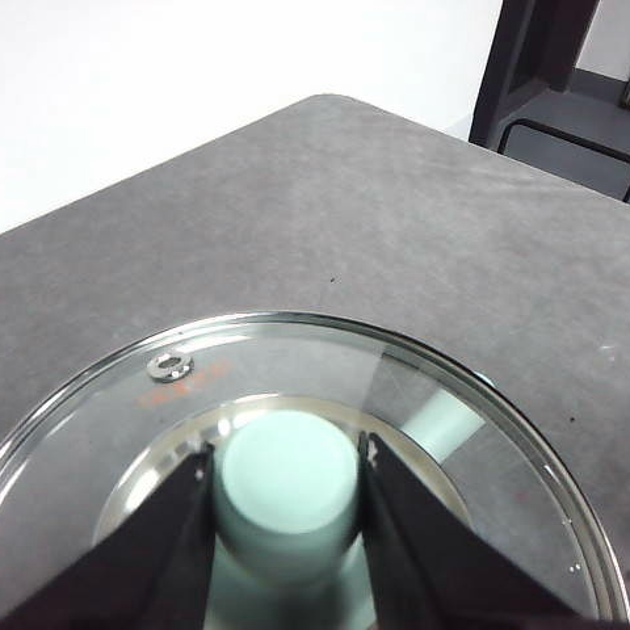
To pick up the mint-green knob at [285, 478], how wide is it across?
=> 2.4cm
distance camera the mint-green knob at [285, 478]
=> 10.4cm
